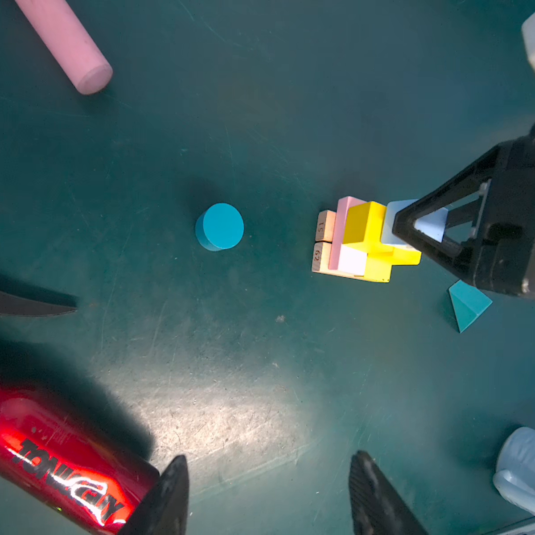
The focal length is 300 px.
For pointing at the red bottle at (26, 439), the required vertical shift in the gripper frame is down.
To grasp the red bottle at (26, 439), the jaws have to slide left.
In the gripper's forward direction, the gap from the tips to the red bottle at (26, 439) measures 58 millimeters.
